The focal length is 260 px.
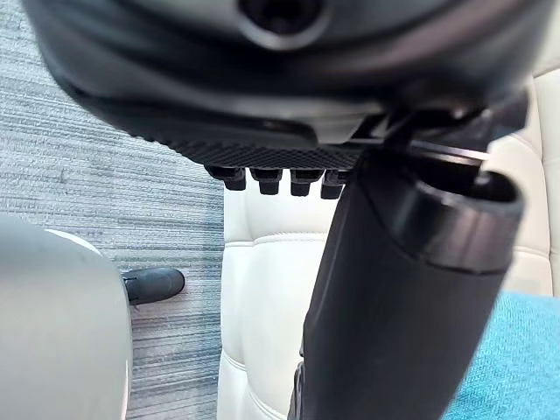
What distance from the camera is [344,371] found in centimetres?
6.2

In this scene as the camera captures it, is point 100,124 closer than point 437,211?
No

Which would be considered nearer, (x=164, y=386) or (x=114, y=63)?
(x=114, y=63)

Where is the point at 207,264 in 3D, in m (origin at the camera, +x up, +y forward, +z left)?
(-0.091, 0.576, 0.183)

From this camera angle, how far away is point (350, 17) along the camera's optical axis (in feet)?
0.12

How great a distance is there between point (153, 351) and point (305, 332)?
1.887 ft

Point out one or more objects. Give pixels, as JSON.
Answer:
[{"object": "blue cushion", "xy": [512, 367]}]

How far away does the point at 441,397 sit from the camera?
0.06 m

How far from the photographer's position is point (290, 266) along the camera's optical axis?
0.28 m

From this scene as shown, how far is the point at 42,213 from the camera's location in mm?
473

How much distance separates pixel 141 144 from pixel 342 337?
2.009 ft

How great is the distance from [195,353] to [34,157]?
1.602ft

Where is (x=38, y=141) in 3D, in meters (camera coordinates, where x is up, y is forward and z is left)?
(0.153, 0.480, 0.469)

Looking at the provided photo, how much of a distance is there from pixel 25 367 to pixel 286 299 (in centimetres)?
19.8

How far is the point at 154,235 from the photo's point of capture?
53.9 cm

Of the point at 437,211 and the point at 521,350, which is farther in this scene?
the point at 521,350

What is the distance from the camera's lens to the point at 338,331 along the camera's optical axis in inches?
2.41

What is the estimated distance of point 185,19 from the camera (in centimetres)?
3.7
